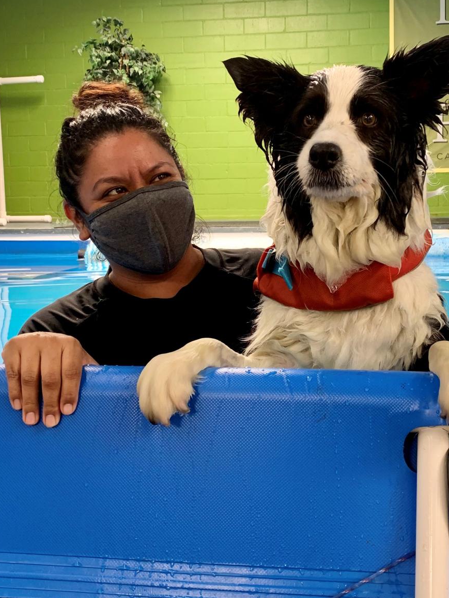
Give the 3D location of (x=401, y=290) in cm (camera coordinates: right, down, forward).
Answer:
(37, -2, 143)

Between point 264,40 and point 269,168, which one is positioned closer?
point 269,168

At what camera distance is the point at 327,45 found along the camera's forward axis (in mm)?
7784

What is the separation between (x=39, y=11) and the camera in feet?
28.1

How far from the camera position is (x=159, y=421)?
3.51 ft

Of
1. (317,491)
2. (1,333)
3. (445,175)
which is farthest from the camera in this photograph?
(445,175)

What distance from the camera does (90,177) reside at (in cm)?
172

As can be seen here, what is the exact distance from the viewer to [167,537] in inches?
42.0

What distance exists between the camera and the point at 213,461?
1065 mm

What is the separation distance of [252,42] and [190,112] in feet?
3.65

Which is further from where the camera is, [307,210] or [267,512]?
[307,210]

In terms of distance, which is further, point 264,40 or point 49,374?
point 264,40

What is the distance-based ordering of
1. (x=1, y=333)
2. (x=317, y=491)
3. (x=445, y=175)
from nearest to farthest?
(x=317, y=491)
(x=1, y=333)
(x=445, y=175)

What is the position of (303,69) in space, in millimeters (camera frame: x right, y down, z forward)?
(927, -2696, 7893)

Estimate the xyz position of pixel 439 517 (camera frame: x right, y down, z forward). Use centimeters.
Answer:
(29, 29, 91)

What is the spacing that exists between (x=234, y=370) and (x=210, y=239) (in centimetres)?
436

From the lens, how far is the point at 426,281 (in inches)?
58.6

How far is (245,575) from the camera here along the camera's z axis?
1042mm

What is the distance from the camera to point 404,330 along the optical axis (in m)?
1.41

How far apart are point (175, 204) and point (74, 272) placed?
415 cm

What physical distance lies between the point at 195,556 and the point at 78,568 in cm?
18

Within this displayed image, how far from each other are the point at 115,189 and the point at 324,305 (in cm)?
60

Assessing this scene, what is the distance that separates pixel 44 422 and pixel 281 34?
24.9ft
